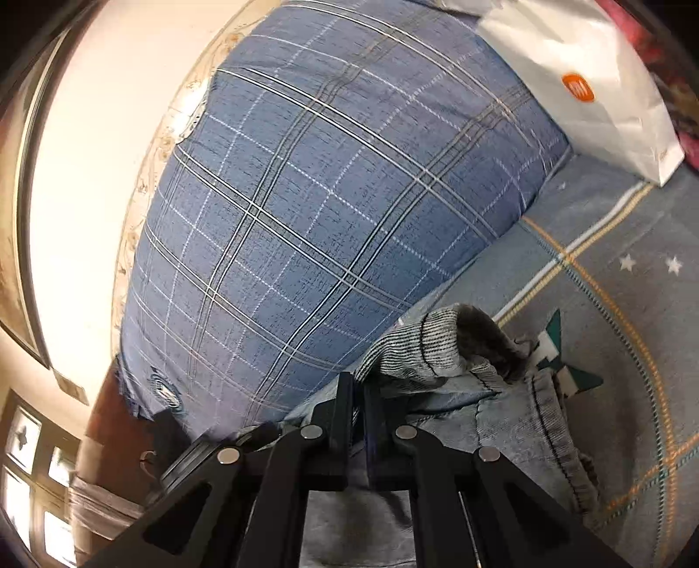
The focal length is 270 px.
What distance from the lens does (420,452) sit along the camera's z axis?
6.7 cm

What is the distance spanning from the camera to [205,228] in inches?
11.50

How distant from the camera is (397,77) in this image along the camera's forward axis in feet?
0.616

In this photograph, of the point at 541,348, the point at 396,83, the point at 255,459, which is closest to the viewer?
the point at 255,459

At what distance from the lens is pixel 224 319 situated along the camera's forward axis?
34.4 cm

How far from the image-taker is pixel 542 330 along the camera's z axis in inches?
5.73

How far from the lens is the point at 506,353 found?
0.129 meters

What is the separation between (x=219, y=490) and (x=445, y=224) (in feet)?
0.913

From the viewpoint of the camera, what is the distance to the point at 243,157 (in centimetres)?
24.9

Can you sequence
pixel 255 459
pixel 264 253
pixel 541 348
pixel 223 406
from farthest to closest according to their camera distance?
1. pixel 223 406
2. pixel 264 253
3. pixel 541 348
4. pixel 255 459

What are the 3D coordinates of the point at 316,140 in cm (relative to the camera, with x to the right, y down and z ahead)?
(-3.8, -16.6, 23.1)

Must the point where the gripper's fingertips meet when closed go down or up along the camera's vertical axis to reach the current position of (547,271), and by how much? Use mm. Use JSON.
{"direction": "up", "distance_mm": 63}

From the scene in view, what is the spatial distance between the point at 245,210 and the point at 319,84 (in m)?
0.163

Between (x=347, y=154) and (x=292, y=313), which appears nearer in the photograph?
(x=347, y=154)

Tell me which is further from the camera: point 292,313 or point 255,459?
point 292,313

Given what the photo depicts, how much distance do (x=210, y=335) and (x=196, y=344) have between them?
43 mm

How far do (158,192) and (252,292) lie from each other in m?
0.210

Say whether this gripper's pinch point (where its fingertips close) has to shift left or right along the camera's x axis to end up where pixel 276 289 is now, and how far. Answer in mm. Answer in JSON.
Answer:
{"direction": "left", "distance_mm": 94}

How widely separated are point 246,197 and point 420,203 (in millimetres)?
189

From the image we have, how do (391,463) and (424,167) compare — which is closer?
(391,463)

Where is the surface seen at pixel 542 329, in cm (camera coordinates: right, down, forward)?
(12.5, 1.5, 14.5)

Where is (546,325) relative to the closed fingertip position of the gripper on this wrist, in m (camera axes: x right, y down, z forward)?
(0.126, -0.024, 0.015)

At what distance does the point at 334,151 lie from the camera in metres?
0.233

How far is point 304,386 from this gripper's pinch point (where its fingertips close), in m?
0.289

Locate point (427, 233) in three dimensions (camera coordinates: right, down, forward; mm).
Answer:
(76, -76, 265)

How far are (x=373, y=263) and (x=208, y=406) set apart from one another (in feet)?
1.373

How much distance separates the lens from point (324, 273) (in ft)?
0.976
